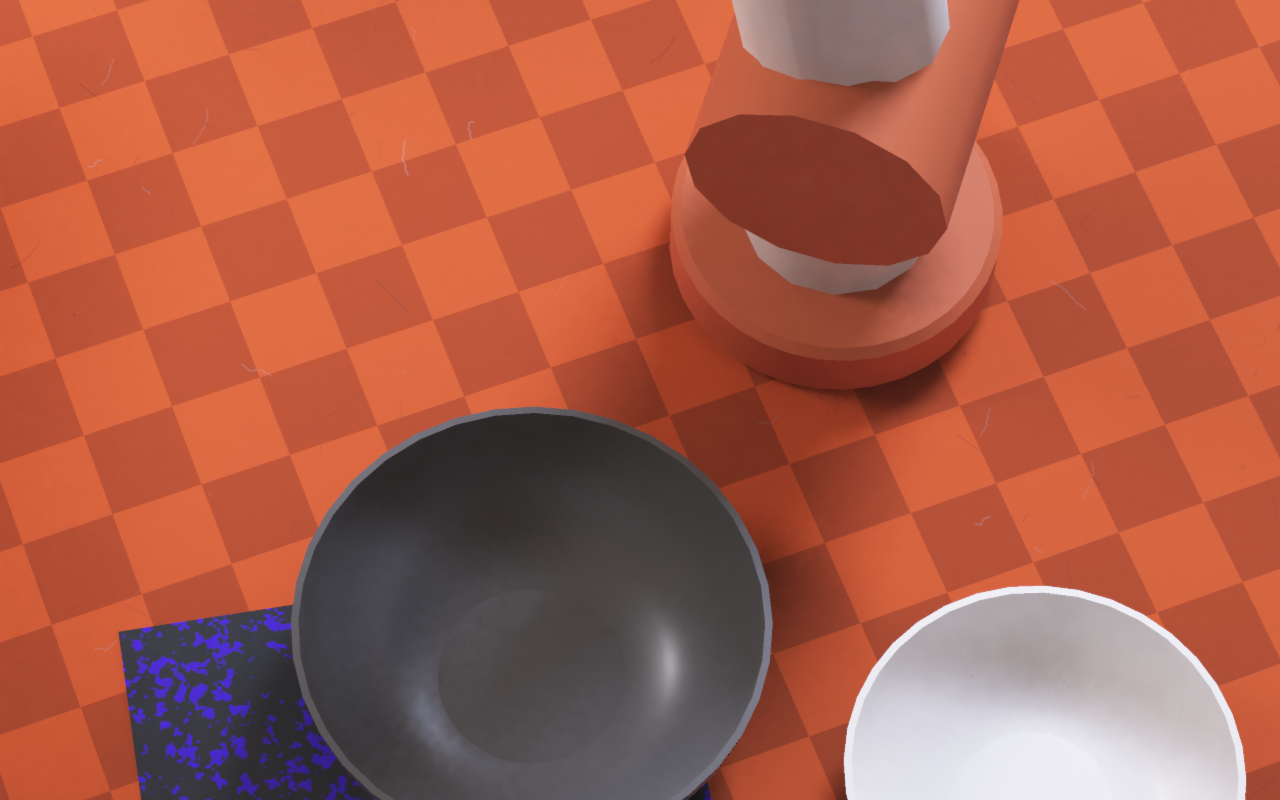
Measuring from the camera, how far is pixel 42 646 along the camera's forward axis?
68.35 inches

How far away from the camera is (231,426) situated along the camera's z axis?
5.852ft

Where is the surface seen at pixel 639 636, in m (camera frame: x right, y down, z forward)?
(0.000, 0.098, 1.737)

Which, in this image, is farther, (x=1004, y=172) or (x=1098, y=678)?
(x=1004, y=172)

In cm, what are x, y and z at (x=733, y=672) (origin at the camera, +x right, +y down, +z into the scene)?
(3.8, 11.1, 170.4)

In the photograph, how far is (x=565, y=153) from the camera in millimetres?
1848

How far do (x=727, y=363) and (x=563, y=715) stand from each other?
180 mm

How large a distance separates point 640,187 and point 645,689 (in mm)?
242

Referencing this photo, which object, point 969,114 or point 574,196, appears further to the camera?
point 574,196

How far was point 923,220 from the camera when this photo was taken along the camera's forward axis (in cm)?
166.4

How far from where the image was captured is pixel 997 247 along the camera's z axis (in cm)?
179.5

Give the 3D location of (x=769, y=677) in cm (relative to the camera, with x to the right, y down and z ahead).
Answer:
(5.4, 11.6, 173.7)

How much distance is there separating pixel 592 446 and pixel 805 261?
121 millimetres

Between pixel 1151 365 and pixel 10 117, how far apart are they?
0.514 metres

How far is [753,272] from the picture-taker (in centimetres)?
178.3

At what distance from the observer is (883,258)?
5.580 feet

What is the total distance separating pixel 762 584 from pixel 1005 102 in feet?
0.965

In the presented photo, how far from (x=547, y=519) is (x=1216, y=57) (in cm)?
38.3

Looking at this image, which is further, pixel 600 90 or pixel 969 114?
pixel 600 90

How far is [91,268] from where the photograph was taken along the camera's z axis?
181.7 centimetres

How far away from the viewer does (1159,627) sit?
1703mm
